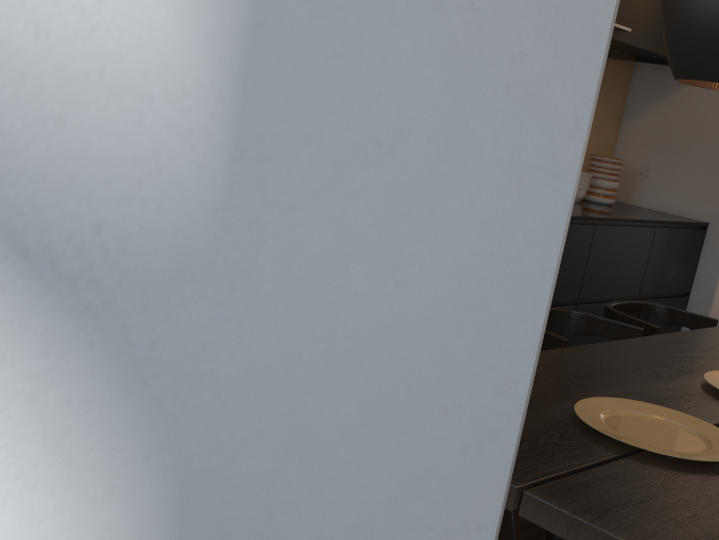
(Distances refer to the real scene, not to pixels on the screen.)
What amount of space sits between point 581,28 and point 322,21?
0.32 feet

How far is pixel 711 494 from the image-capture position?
1.71 meters

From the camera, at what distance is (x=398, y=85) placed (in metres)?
0.22

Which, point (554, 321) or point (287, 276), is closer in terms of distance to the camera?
point (287, 276)

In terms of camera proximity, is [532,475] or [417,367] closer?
[417,367]

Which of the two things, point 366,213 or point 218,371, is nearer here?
point 218,371

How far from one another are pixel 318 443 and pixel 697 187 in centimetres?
565

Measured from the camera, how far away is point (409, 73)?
0.73 feet

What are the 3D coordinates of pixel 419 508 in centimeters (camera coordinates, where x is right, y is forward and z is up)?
(2, 27, -7)

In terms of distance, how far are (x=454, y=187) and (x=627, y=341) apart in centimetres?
278

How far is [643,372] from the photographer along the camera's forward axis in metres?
2.53

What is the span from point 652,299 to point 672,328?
1.31ft

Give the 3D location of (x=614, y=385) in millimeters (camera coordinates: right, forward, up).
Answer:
(643, 2349, -291)

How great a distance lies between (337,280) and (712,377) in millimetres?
2553

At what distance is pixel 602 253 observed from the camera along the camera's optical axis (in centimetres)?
466

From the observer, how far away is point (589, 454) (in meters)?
1.81

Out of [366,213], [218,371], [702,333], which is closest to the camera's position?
[218,371]

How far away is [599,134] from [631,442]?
13.4 ft

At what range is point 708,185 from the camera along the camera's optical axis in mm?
5448

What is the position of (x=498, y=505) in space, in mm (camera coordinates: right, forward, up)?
(46, 303, -77)

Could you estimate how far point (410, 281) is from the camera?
24cm

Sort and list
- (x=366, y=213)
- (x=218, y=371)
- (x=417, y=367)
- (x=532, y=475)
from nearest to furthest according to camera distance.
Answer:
(x=218, y=371), (x=366, y=213), (x=417, y=367), (x=532, y=475)

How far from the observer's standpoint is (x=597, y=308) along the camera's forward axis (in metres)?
4.77
